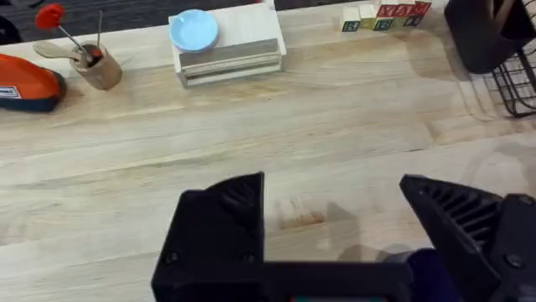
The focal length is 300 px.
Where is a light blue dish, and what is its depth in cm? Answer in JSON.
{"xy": [193, 30], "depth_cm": 50.0}
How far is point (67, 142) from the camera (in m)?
0.510
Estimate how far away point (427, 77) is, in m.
0.555
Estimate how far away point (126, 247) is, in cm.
46.2
